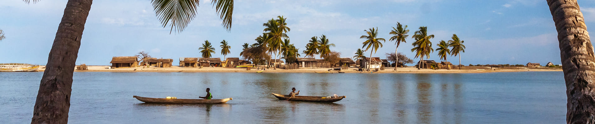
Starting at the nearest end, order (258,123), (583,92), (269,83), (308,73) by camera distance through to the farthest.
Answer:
(583,92) → (258,123) → (269,83) → (308,73)

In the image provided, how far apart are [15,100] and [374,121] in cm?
1983

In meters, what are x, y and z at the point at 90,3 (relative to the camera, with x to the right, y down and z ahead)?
(-2.46, -0.70, 4.42)

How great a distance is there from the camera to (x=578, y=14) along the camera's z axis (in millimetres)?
4062

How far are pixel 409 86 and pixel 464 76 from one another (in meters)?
29.0

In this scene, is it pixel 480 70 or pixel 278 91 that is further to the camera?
pixel 480 70

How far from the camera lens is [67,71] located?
13.5 ft

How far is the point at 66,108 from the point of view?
4242mm

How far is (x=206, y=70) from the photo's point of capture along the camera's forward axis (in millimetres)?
59969

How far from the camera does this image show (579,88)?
13.0 feet

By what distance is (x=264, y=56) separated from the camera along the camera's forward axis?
7069 cm

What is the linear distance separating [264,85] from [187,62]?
38.6 m

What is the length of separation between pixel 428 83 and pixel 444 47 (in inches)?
1273

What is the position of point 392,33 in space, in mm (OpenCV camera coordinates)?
(15914, -4871, 62312)

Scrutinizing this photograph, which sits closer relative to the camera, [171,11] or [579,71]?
[579,71]

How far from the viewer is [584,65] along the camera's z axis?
393 cm

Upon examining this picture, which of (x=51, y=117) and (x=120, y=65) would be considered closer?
(x=51, y=117)

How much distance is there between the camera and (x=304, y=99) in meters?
19.4

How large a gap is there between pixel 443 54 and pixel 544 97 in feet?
145

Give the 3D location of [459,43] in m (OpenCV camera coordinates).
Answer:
(30.73, -3.51, 70.62)

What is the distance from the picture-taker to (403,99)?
23.5 meters

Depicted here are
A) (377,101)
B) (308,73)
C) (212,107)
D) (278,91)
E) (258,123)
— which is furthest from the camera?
(308,73)

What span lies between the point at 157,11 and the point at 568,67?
5.73 meters
